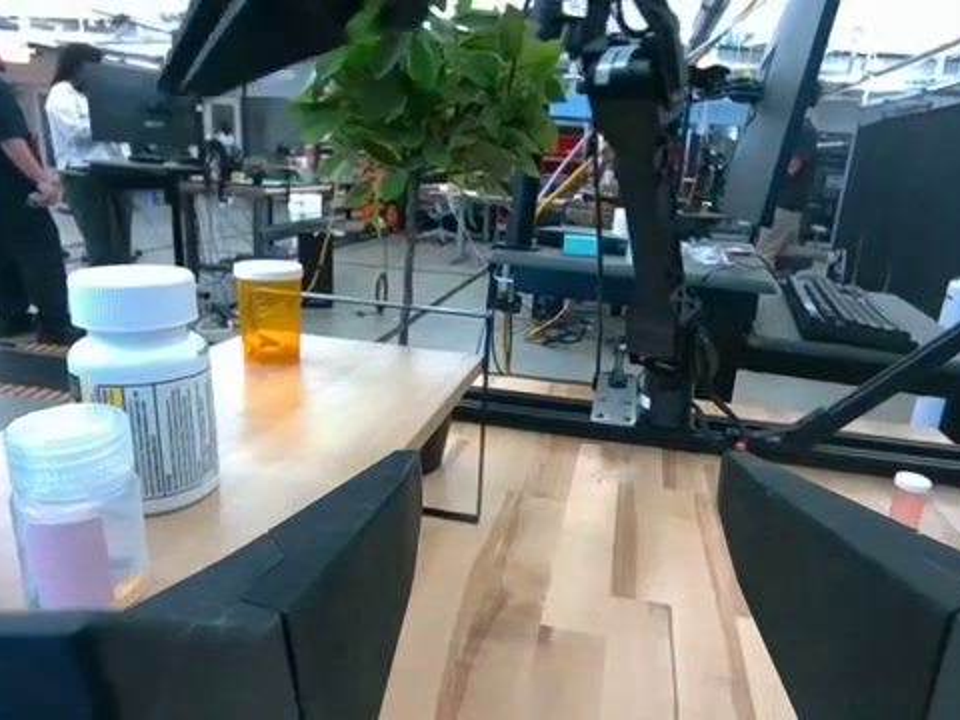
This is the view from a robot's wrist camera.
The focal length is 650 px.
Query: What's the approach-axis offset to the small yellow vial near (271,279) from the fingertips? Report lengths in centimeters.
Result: Still 33.3 cm.
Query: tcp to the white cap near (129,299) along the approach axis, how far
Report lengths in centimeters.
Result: About 13.4 cm.
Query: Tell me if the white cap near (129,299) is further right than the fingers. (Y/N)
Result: N
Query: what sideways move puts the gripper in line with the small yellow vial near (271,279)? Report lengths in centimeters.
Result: Looks like 17.5 cm left.
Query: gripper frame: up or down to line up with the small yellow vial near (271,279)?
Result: The gripper should go down.
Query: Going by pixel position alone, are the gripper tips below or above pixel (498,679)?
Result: In the photo, the gripper tips are above pixel (498,679).
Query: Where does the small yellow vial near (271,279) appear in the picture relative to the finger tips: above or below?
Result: The small yellow vial near (271,279) appears above the finger tips in the picture.
